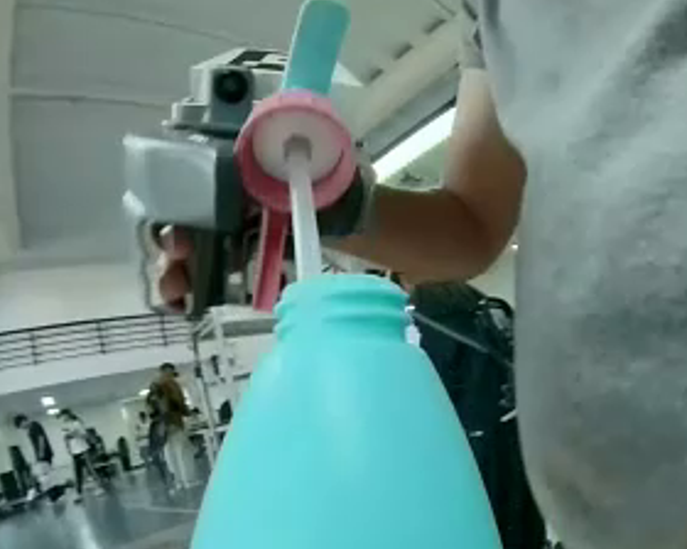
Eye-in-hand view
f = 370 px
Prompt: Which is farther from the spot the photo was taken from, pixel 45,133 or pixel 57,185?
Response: pixel 57,185

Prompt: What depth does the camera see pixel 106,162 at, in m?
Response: 2.39 meters

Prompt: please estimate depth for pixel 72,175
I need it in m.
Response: 2.35 meters

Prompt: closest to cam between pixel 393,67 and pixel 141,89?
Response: pixel 141,89

